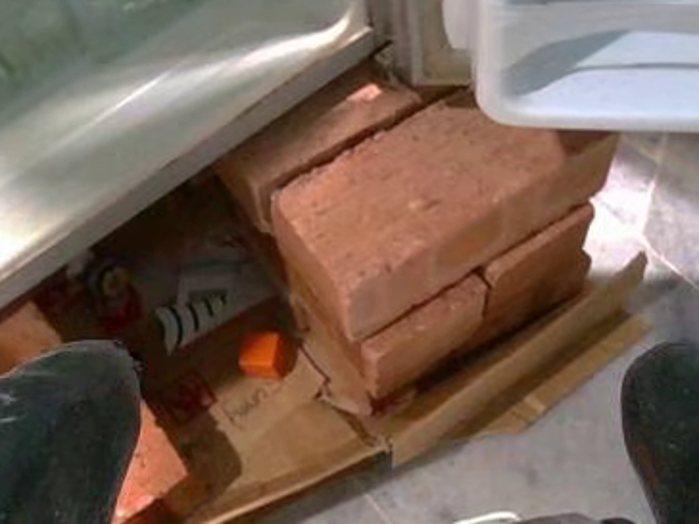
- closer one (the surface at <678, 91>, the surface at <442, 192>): the surface at <678, 91>
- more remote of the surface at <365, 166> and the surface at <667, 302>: the surface at <667, 302>
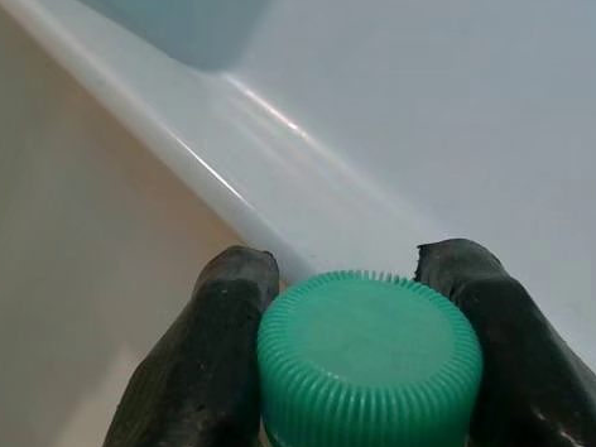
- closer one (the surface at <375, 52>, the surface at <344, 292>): the surface at <344, 292>
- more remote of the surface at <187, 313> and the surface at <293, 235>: the surface at <293, 235>
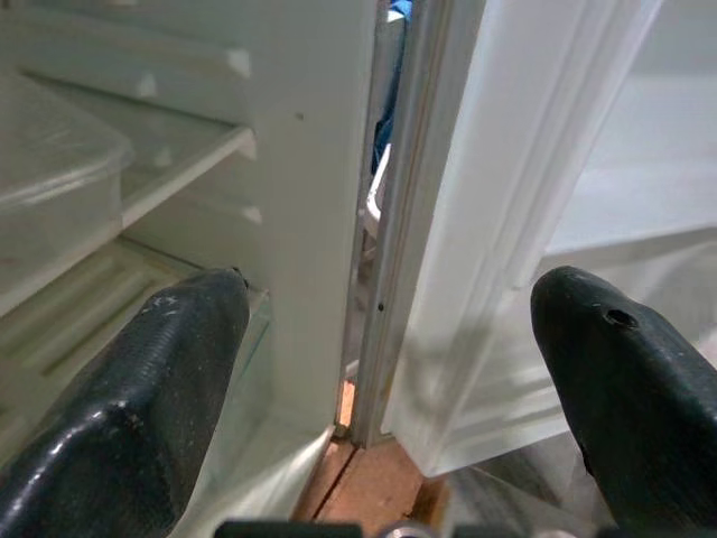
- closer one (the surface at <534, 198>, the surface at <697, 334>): the surface at <534, 198>
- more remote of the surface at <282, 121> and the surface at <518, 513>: the surface at <518, 513>
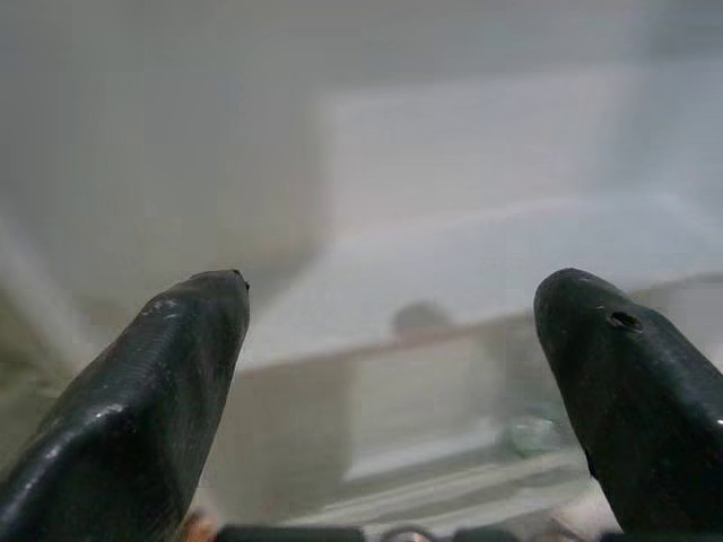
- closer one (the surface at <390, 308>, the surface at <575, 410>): the surface at <575, 410>
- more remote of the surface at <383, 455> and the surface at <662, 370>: the surface at <383, 455>
